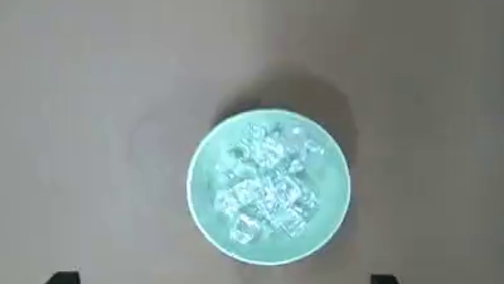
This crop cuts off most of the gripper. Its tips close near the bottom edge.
Looking at the gripper, is the pale green bowl at (329, 172) off to its left or its right? -> right
How far does the camera sit from the pale green bowl at (329, 172)? -> ~421 mm
